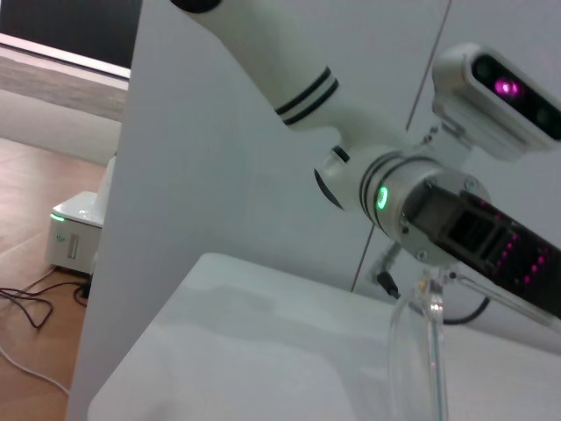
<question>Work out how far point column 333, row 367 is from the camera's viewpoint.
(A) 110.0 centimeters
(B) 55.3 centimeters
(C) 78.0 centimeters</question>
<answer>B</answer>
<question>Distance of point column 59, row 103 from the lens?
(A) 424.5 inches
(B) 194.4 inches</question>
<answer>B</answer>
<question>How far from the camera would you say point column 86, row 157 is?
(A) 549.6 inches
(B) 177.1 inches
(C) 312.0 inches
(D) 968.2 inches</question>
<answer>B</answer>
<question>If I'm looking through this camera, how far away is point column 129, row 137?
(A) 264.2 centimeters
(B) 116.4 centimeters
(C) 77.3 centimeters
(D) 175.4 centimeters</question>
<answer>C</answer>
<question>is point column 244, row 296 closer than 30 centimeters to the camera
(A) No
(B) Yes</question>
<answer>A</answer>
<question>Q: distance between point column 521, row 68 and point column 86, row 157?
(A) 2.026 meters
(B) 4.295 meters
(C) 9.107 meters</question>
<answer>B</answer>
